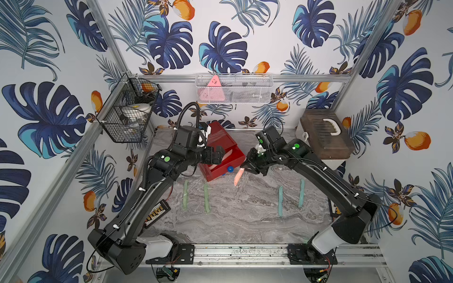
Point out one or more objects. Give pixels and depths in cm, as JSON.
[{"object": "left yellow connector board", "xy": [166, 208], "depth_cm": 87.6}, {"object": "aluminium base rail", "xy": [206, 255], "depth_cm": 77.2}]
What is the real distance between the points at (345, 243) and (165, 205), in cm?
75.4
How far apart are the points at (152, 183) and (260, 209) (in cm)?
61.2
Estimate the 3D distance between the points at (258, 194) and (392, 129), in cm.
63.9
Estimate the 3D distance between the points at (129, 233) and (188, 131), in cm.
29.1
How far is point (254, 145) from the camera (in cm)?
115.7
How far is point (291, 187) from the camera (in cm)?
96.6
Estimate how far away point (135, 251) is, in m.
0.42
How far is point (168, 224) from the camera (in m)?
0.84
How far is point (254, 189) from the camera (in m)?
0.96
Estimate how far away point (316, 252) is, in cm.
65.1
